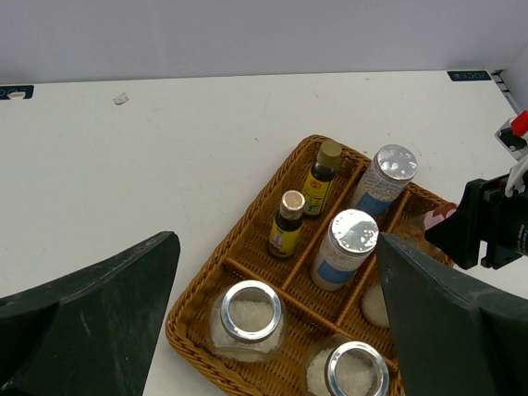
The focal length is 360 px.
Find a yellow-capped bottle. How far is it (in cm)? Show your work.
Position in the image: (324, 170)
Edge pixels: (309, 173), (331, 181)
Size in pixels = sqrt((331 - 309)^2 + (181 - 173)^2) = 23 px
True size: about 3.4 cm
Depth = focal length * true size / size in pixels = 360 * 3.4 / 23 = 53.2 cm
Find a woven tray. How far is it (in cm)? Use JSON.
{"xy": [265, 386], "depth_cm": 46.3}
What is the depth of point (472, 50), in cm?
82.0
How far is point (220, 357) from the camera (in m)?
0.47
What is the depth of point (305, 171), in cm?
63.7
